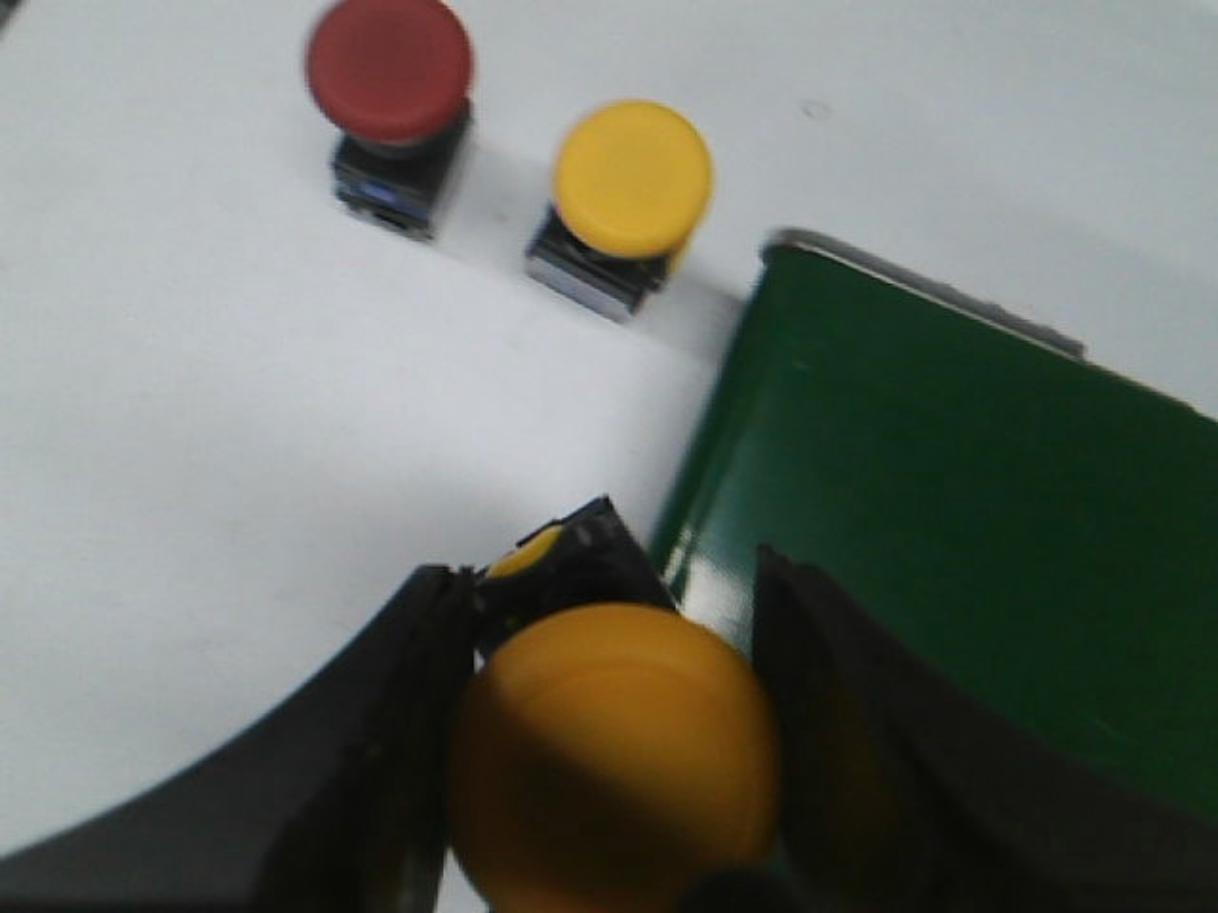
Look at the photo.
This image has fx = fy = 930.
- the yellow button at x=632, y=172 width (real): 3.7 centimetres
